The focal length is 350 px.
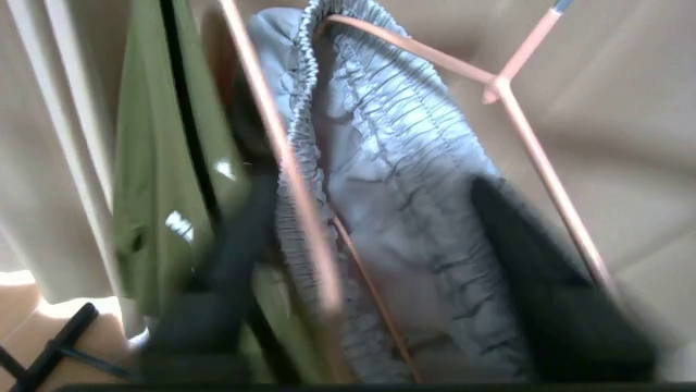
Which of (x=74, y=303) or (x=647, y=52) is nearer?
(x=647, y=52)

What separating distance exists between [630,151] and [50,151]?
2.673 ft

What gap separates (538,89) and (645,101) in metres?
0.083

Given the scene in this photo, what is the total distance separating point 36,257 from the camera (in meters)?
0.814

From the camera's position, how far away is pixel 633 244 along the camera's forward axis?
36.4 centimetres

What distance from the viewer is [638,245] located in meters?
0.362

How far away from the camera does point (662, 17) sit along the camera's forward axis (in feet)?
0.871

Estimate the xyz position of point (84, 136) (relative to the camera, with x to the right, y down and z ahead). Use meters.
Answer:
(-0.313, -0.076, 0.417)

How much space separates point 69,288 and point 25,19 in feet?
2.863

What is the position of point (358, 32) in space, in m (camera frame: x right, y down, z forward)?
(0.007, -0.100, 0.210)

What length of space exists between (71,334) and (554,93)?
118.8 centimetres

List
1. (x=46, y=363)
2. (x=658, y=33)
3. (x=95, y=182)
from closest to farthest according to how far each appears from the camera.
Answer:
(x=658, y=33)
(x=95, y=182)
(x=46, y=363)

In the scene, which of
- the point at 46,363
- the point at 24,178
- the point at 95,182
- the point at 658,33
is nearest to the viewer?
the point at 658,33

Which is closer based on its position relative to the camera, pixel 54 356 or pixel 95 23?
pixel 95 23

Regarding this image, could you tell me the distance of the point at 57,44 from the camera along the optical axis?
0.319 meters

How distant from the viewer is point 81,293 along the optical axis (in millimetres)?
981

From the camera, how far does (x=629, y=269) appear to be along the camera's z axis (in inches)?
14.88

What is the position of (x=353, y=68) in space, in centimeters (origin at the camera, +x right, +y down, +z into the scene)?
(0.5, -8.0, 21.4)

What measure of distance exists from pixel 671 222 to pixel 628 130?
0.104 m

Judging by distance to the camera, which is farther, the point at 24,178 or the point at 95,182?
the point at 24,178

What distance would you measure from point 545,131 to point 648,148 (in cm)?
8.4

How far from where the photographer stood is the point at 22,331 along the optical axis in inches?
36.19

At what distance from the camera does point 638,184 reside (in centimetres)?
33.3
